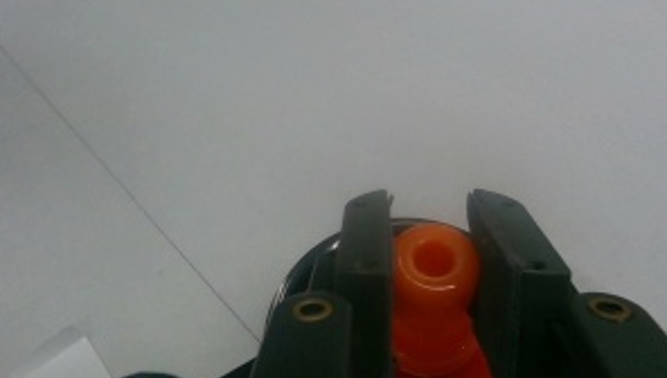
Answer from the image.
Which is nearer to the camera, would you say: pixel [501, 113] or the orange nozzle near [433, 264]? orange nozzle near [433, 264]
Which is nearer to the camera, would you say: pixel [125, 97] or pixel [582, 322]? pixel [582, 322]
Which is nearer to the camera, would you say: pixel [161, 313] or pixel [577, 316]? pixel [577, 316]
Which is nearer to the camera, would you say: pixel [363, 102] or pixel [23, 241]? pixel [23, 241]
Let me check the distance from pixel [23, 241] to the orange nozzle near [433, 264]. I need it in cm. 13.4
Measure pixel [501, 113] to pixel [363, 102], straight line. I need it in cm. 5.3
